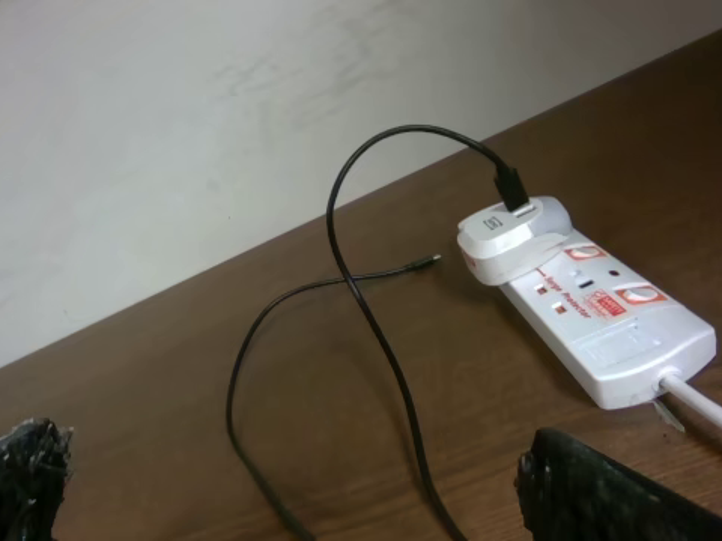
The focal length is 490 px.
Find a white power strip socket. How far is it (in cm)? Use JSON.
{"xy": [624, 337], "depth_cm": 25.5}
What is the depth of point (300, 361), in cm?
40.2
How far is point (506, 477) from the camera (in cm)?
24.9
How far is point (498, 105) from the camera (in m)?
0.578
